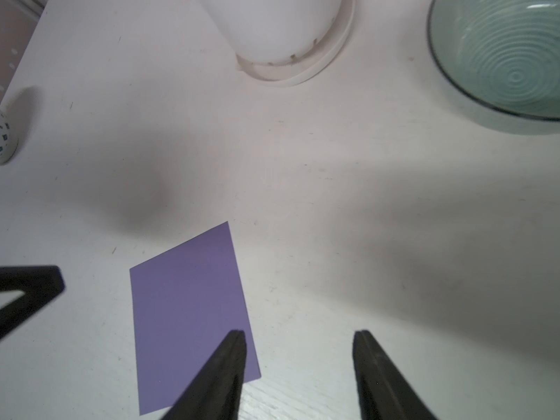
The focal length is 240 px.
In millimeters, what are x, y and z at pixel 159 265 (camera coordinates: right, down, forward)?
(-113, 50, 236)

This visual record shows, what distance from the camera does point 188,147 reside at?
0.846 ft

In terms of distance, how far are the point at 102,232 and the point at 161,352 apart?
14.8 cm

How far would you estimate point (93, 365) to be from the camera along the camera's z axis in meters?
0.241

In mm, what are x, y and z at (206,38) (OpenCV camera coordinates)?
(-86, -192, 288)

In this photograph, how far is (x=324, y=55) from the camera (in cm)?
19.6

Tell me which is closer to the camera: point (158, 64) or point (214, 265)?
point (214, 265)

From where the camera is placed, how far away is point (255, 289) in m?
0.192

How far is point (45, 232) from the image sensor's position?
0.322 m

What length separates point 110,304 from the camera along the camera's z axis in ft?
0.822

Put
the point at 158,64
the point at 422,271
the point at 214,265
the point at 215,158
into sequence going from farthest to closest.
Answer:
1. the point at 158,64
2. the point at 215,158
3. the point at 214,265
4. the point at 422,271

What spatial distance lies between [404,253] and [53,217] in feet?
1.339

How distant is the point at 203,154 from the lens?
24.7 cm

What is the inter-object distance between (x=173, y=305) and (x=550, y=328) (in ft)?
0.862

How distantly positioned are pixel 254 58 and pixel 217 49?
105 mm

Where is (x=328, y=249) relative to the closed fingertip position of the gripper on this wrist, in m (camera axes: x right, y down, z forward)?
(0.029, -0.022, 0.080)

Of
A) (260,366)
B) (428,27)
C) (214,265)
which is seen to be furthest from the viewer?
(214,265)

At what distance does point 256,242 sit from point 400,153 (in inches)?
5.16

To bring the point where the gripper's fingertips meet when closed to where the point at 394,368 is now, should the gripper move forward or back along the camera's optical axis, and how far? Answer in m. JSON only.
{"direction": "back", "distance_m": 0.023}

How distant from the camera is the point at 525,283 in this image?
12.6cm

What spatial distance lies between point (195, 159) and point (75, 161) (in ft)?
0.667

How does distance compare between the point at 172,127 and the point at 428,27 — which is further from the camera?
the point at 172,127

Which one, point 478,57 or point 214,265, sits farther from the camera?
point 214,265

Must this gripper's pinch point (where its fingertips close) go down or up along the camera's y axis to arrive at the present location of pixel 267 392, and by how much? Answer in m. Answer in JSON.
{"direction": "down", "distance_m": 0.072}

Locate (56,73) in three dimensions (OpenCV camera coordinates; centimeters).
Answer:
(-36.9, -21.1, 41.9)

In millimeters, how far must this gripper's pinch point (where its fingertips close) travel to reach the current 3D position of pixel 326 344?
80

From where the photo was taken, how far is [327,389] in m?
0.156
